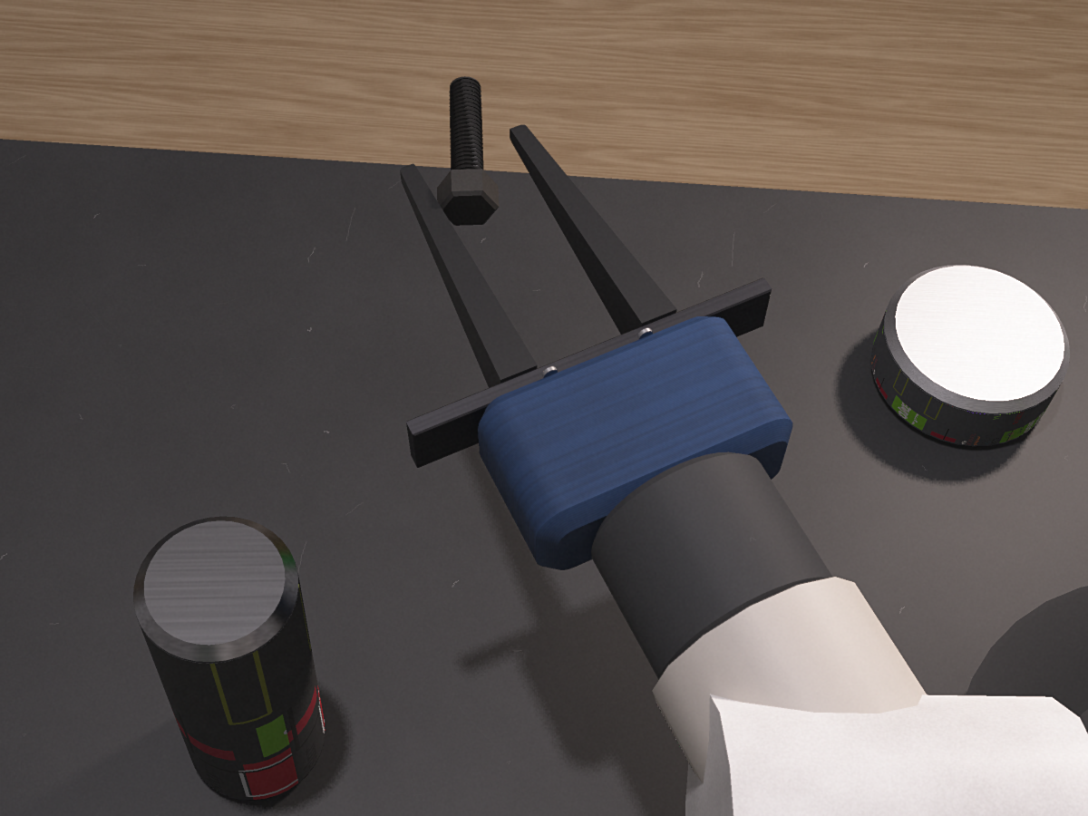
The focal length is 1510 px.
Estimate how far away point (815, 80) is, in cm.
174.2
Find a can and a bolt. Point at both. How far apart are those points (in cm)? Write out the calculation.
Can: at (233, 654), depth ≈ 47.8 cm
Bolt: at (467, 174), depth ≈ 52.5 cm
Offset in the image plane ≈ 17.4 cm
Depth offset = 52.5 − 47.8 = 4.7 cm
Total distance = √(offset in the image plane² + depth offset²) = √(17.4² + 4.7²) = 18.0 cm
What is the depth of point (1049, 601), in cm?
63.1
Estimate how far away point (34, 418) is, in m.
0.68
